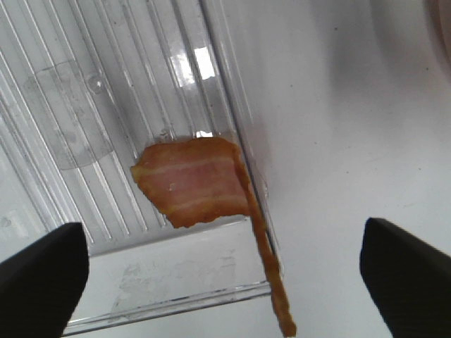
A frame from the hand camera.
Question: Say how far the tool tip is from the bacon at x=194, y=183. In cm, please. Round it.
Answer: About 6 centimetres from the bacon at x=194, y=183.

